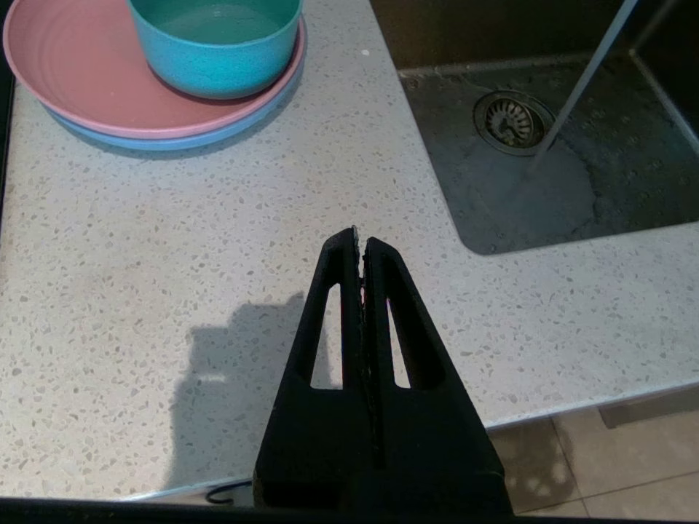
point column 365, row 101 z distance from camera = 36.9cm
point column 232, row 407 distance to camera = 25.7cm
more remote of point column 536, row 108 and point column 278, row 361 = point column 536, row 108
lens-to-point column 368, row 36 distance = 40.0cm
